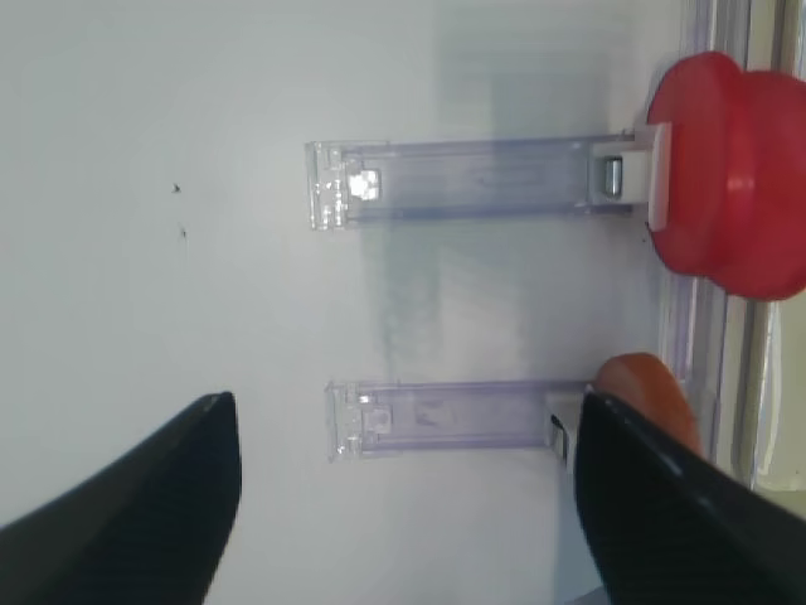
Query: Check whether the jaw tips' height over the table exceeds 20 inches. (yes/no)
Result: No.
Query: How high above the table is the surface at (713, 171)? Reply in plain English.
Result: Relative to the table, the height of the surface at (713, 171) is 3.0 inches.
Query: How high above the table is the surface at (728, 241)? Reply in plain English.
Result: Relative to the table, the height of the surface at (728, 241) is 3.1 inches.
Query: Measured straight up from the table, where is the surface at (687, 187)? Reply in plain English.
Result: The surface at (687, 187) is 2.4 inches above the table.
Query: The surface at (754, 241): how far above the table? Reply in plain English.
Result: Measured up from the table, the surface at (754, 241) is at 2.4 inches.
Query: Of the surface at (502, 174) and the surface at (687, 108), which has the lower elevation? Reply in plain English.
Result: Of the surface at (502, 174) and the surface at (687, 108), the surface at (502, 174) is lower.
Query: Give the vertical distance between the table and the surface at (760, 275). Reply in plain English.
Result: Relative to the table, the height of the surface at (760, 275) is 2.4 inches.
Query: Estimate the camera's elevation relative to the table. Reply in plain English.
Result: The lens's height over the table is 11.2 inches.
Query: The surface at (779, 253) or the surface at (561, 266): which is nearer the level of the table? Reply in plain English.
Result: The one that's lower is the surface at (561, 266).
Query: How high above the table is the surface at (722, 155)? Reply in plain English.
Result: Measured up from the table, the surface at (722, 155) is at 3.1 inches.
